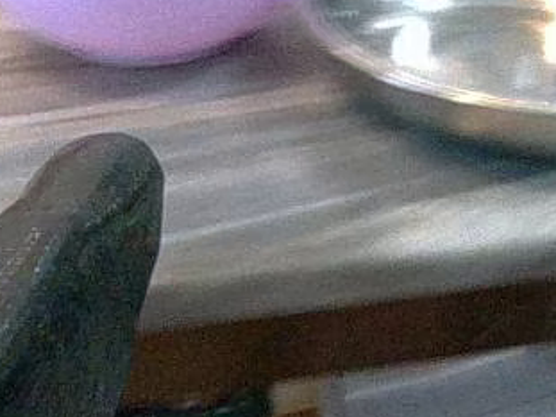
(1) How far away does the surface at <170, 131> sit from the point where this was shot (inches)?
Solution: 9.3 inches
(2) How far away does the surface at <544, 229> sit from the point where this was shot (inches)?
Solution: 7.7 inches
(3) How far away does the surface at <521, 299> sit from the point where this was shot (inches)?
Solution: 8.0 inches
(4) How far away does the surface at <299, 210> sit from the point where this was shot (inches)?
Solution: 8.0 inches
(5) How far away does the surface at <272, 127> sit from the point where this was shot (inches)?
Solution: 9.2 inches
(6) How far away does the surface at <52, 373> sit from the point where this was shot (inches)?
Solution: 2.7 inches
(7) Is the separation between the surface at <483, 126> and the camera under 4.1 inches? (Y/N)
Solution: N
(8) What's the spatial distance between the surface at <272, 127> and the surface at <544, 229> (inches)?
Solution: 3.6 inches
